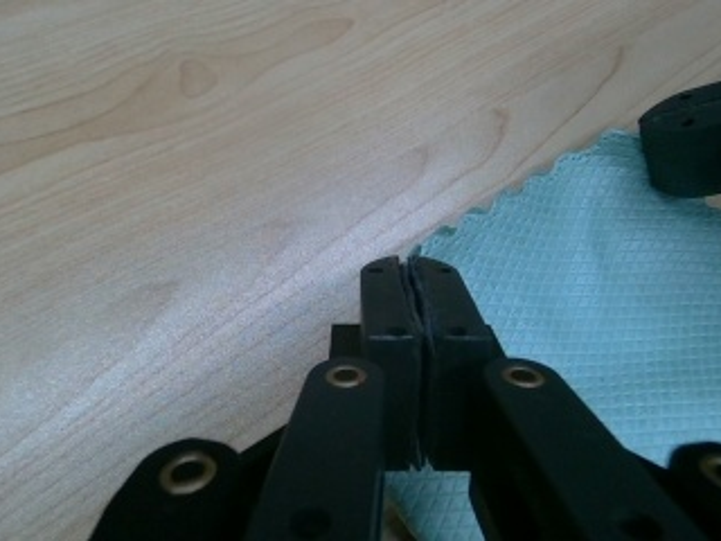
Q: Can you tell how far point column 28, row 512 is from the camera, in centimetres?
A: Approx. 9.8 cm
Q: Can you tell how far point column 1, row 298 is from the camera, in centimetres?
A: Approx. 11.4 cm
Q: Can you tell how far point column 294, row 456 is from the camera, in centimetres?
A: Approx. 5.7 cm
